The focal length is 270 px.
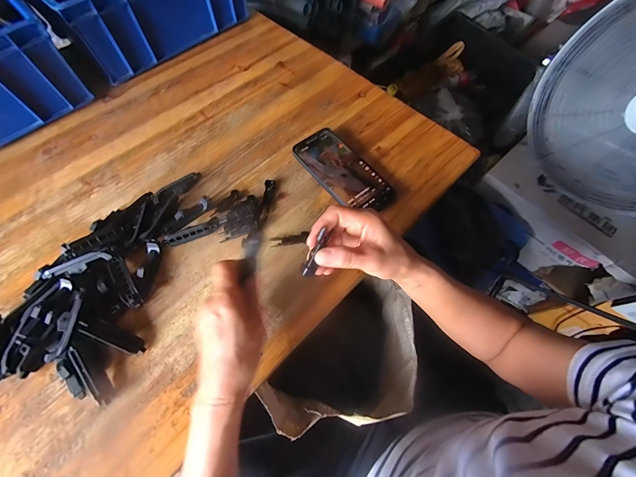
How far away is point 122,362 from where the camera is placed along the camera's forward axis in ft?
0.983

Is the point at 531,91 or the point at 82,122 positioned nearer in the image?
the point at 82,122

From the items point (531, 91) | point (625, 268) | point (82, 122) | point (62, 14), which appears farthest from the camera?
point (531, 91)

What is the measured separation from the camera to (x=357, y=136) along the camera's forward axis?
459 mm

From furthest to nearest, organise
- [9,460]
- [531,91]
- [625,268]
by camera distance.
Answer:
[531,91] > [625,268] > [9,460]

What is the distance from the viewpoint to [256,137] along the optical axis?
45.3cm

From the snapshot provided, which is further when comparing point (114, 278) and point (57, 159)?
point (57, 159)

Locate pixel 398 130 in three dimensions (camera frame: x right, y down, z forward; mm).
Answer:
(138, -187, 468)

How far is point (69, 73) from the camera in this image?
1.439 ft

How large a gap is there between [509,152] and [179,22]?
91.3 cm

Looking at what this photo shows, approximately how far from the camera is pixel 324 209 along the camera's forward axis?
39.4 centimetres

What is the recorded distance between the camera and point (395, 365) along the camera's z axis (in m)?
0.468

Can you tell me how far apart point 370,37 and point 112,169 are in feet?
3.551

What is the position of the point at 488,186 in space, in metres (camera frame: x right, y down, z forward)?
(0.467, -0.142, 0.744)

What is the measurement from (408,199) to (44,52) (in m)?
0.581

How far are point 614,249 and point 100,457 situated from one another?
3.270ft

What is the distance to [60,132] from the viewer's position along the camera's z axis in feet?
1.483

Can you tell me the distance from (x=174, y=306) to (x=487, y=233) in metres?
0.641

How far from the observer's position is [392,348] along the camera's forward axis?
1.613 ft

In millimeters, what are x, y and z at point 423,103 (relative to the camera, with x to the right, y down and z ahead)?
(315, -401, 808)

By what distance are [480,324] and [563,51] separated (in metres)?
0.693

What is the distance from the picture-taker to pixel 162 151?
0.436m

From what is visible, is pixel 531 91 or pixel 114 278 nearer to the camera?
pixel 114 278
